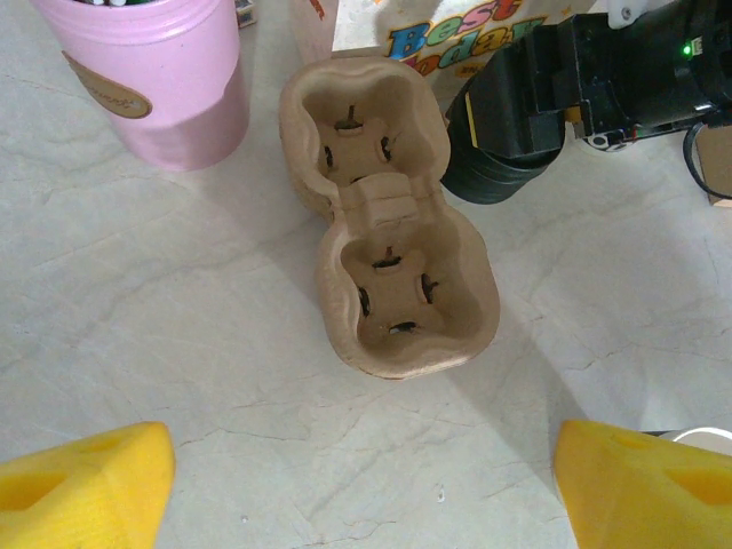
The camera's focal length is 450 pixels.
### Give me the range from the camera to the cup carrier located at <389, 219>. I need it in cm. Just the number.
28.2

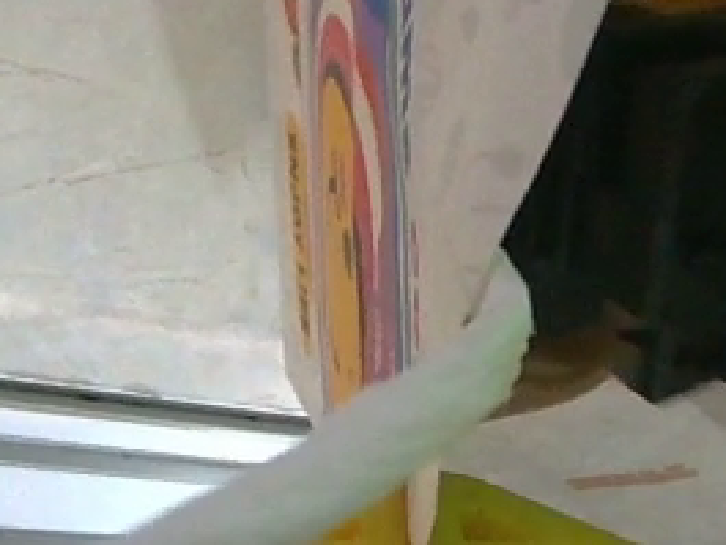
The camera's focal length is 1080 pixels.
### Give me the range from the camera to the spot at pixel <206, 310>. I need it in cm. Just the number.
35.5

